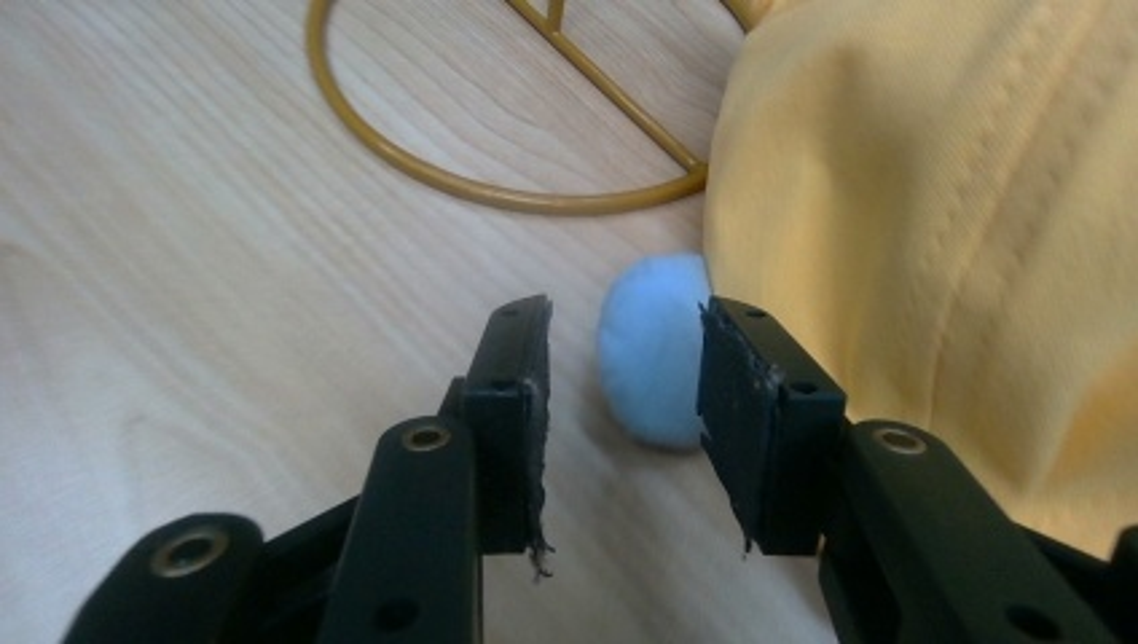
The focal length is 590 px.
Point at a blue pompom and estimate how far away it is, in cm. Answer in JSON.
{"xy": [650, 334], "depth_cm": 12.3}
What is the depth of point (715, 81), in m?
0.204
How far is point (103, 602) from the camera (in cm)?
4.9
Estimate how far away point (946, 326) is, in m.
0.103
